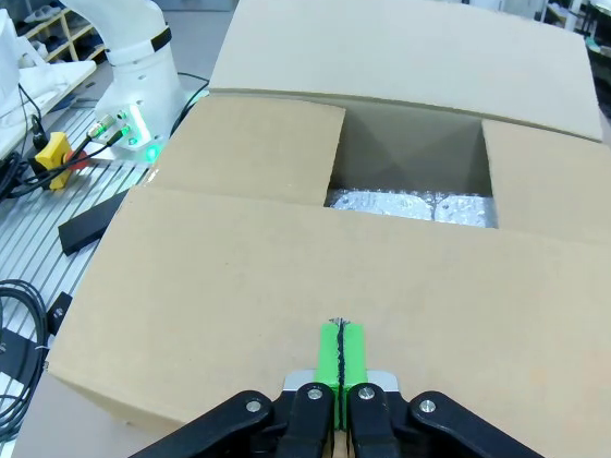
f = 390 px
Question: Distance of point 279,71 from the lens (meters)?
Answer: 0.309

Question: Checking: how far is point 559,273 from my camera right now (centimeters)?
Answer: 17.6

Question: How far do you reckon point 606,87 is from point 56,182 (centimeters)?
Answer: 318.1

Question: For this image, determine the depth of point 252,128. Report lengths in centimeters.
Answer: 27.7

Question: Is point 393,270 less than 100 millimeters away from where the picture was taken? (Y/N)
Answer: N

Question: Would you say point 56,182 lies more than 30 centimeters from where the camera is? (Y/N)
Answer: Y

